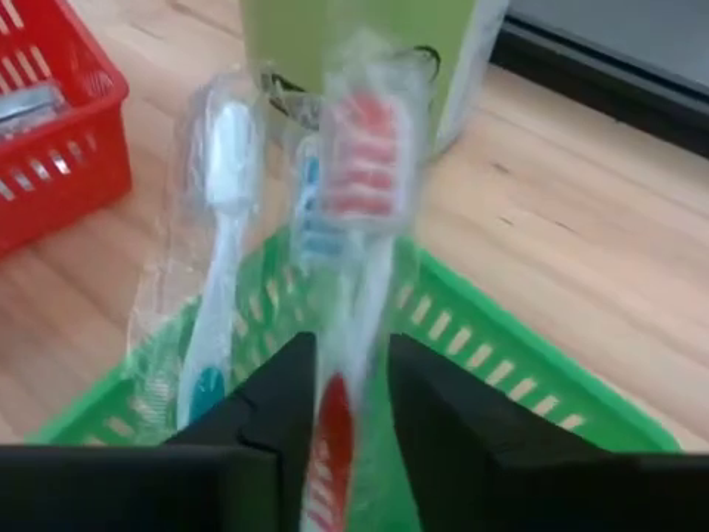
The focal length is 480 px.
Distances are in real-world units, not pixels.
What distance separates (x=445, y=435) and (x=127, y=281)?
15.7 centimetres

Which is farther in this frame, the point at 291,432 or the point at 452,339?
the point at 452,339

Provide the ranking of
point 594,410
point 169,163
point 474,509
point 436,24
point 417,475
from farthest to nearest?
point 169,163
point 436,24
point 594,410
point 417,475
point 474,509

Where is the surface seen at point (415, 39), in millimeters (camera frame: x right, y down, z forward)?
(20, -75, 161)

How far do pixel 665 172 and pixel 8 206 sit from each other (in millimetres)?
282

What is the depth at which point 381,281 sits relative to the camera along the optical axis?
12.1 cm

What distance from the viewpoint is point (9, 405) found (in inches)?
6.32

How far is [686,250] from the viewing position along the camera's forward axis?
215 millimetres

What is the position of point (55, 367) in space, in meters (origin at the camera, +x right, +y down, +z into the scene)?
(-0.111, 0.038, 0.169)

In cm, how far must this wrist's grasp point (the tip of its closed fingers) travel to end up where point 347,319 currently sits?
0.9

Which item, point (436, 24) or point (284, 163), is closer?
point (436, 24)

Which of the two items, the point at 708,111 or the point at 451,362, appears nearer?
the point at 451,362

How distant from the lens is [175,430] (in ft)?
0.377

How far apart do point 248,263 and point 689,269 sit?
7.35 inches

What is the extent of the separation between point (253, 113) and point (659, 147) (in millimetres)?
208

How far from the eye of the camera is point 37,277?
18.6 centimetres

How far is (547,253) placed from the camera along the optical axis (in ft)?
0.686

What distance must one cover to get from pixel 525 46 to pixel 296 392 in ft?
0.789

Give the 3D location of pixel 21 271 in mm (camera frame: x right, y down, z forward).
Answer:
(-138, 2, 186)

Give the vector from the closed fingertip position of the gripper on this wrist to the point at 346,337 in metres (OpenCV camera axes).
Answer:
(-0.003, -0.002, 0.004)

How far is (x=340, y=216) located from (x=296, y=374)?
2.05 inches

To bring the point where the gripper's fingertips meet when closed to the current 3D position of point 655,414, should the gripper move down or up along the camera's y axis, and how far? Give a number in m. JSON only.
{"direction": "down", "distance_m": 0.034}

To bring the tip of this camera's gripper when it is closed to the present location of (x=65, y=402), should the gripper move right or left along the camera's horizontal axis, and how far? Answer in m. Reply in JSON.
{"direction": "left", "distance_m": 0.105}

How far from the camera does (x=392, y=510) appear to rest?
142 mm

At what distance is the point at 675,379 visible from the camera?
0.611ft

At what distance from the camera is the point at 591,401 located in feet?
0.396

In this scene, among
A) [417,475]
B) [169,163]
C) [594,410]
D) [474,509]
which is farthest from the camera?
[169,163]
